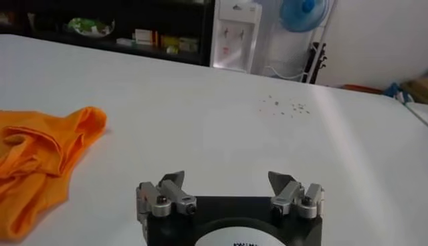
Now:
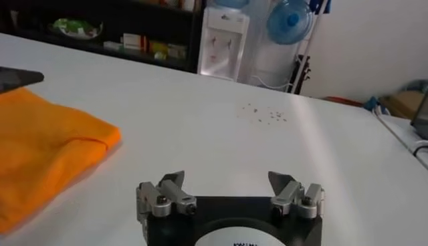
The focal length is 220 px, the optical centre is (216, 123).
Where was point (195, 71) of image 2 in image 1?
[207, 64]
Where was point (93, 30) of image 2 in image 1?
[105, 28]
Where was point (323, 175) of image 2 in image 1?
[352, 168]
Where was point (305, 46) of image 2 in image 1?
[320, 33]
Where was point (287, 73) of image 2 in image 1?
[301, 62]
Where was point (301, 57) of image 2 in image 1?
[316, 44]
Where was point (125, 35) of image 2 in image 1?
[137, 31]
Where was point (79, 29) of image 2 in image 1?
[93, 28]
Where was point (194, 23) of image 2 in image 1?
[206, 15]
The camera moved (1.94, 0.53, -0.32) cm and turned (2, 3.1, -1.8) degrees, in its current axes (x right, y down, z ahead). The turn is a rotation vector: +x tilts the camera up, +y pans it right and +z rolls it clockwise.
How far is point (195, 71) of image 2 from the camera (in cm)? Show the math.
Same point in image 1: (207, 64)
Lens distortion: small
Without the rotation = (207, 64) rotated by (-2, -3.1, 1.8) degrees = (197, 72)
Disparity in x = 197 − 195 = 2 px, too small to triangulate
Estimated depth ≈ 167.0 cm
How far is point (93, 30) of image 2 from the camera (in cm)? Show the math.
Same point in image 1: (105, 28)
Lens distortion: small
Without the rotation = (105, 28) rotated by (-2, -3.1, 1.8) degrees = (94, 31)
Disparity in x = 94 − 93 = 1 px, too small to triangulate
Estimated depth ≈ 181.4 cm
